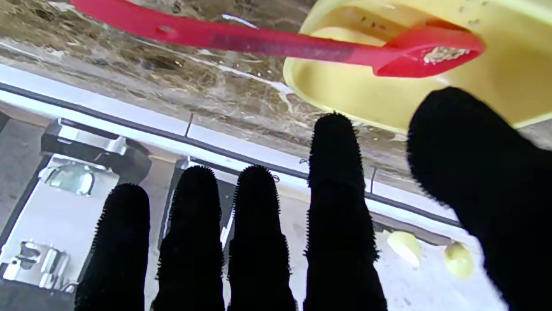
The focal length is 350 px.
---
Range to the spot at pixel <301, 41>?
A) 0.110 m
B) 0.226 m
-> A) 0.110 m
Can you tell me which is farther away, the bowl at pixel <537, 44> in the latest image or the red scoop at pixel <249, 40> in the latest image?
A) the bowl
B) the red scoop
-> A) the bowl
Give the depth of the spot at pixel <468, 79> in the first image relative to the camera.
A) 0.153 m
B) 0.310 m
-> A) 0.153 m
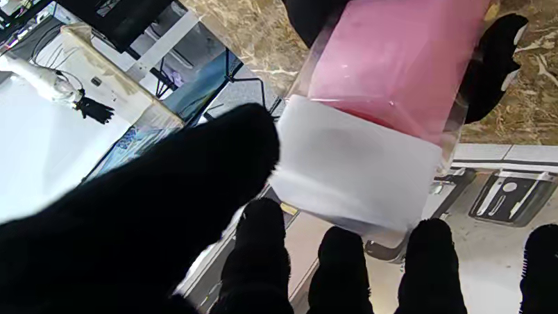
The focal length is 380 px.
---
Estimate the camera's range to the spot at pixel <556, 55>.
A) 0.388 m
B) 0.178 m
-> A) 0.388 m
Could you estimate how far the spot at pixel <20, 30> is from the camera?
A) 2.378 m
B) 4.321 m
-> A) 2.378 m
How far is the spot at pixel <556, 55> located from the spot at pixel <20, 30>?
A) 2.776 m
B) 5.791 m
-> A) 2.776 m
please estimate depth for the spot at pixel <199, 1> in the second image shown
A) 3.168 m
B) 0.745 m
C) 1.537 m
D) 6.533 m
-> B) 0.745 m
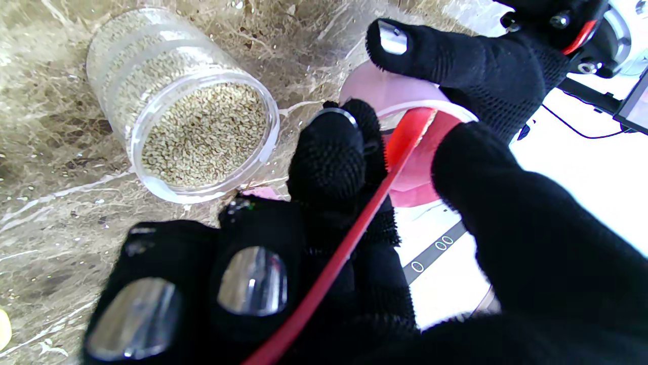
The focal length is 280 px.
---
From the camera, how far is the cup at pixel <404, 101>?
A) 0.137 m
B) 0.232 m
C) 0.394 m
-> A) 0.137 m
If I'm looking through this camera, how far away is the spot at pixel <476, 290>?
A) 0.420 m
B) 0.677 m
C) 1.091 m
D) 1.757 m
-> B) 0.677 m
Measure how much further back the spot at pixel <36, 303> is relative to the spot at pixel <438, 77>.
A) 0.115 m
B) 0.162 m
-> A) 0.115 m
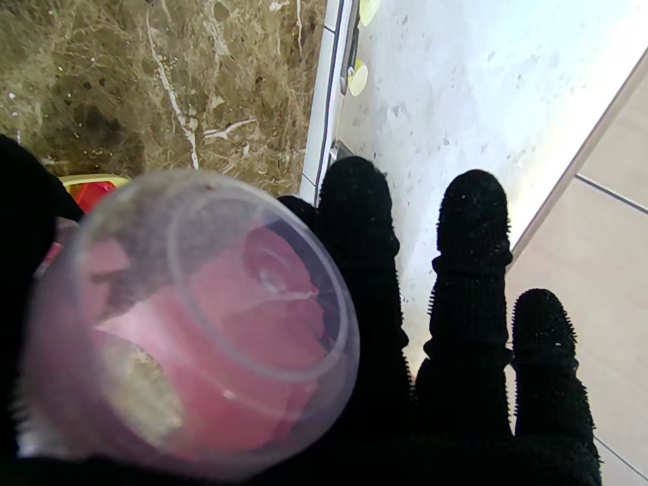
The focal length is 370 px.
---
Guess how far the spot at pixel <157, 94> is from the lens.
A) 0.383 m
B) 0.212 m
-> A) 0.383 m
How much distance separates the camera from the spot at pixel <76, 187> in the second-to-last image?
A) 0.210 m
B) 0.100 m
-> A) 0.210 m
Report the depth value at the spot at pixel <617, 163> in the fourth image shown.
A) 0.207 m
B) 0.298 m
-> B) 0.298 m
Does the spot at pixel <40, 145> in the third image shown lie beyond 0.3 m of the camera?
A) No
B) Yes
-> A) No
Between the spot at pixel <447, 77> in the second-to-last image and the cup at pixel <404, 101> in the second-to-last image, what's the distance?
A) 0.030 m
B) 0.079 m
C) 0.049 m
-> A) 0.030 m
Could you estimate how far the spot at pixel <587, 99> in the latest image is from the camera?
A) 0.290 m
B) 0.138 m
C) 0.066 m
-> A) 0.290 m
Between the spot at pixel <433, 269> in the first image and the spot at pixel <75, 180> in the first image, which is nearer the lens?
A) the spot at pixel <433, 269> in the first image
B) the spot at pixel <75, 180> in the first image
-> B) the spot at pixel <75, 180> in the first image
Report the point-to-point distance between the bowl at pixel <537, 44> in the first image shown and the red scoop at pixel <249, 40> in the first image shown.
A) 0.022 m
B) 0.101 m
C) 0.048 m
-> B) 0.101 m
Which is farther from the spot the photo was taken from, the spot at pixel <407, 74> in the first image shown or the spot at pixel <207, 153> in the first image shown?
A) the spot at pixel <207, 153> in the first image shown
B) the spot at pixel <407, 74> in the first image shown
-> A) the spot at pixel <207, 153> in the first image shown
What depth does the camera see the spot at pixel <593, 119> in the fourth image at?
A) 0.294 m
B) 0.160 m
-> A) 0.294 m
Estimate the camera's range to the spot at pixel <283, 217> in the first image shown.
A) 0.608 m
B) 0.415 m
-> B) 0.415 m
